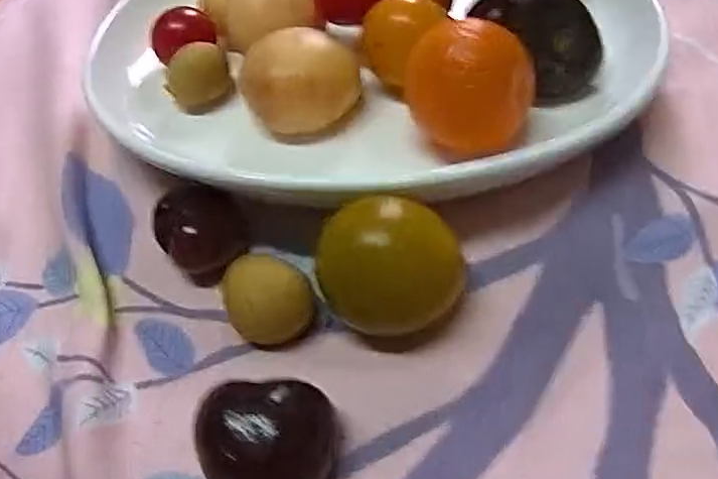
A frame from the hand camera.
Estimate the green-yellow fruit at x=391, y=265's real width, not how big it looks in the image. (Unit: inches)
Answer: Around 1.6 inches, I'd say.
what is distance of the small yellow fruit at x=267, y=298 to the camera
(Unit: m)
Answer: That's 0.172 meters.
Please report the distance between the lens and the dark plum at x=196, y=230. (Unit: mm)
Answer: The camera is 191 millimeters from the dark plum at x=196, y=230.
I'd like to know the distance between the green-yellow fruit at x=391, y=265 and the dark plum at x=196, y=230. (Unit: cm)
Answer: 6.7 centimeters or so.
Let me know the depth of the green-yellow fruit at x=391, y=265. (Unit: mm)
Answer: 159 millimeters, roughly.
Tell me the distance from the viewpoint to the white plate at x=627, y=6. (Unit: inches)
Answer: I'd estimate 9.0 inches.
